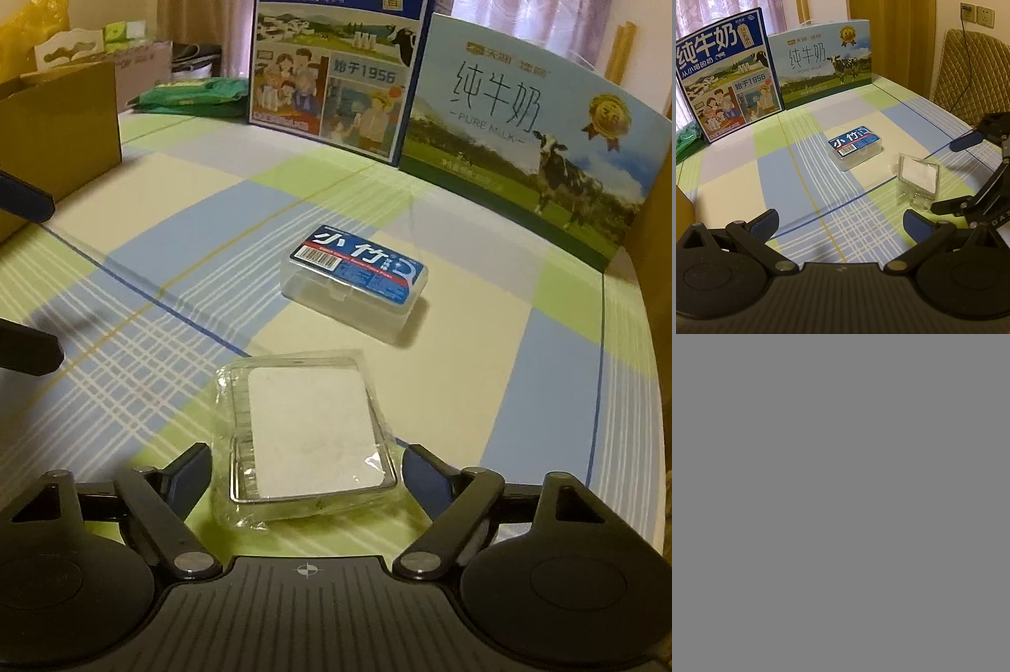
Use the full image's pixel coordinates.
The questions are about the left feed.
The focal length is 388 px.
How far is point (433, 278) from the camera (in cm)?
28.0
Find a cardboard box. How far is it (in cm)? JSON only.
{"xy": [48, 135], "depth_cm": 25.9}
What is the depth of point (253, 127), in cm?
46.3
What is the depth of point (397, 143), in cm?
39.0
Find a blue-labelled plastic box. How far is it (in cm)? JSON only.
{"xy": [354, 281], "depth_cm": 22.0}
